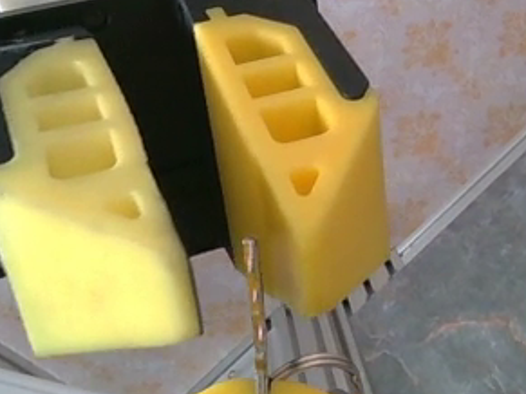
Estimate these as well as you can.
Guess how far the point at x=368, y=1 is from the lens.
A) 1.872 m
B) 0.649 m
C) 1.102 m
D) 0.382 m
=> B
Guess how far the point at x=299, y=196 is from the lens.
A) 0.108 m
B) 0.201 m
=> A
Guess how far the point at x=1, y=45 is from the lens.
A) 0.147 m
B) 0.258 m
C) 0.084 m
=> A
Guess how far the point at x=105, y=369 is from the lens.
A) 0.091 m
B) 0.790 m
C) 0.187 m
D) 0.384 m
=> B
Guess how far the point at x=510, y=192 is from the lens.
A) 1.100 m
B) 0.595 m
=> B
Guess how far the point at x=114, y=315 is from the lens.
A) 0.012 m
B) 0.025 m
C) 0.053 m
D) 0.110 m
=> D
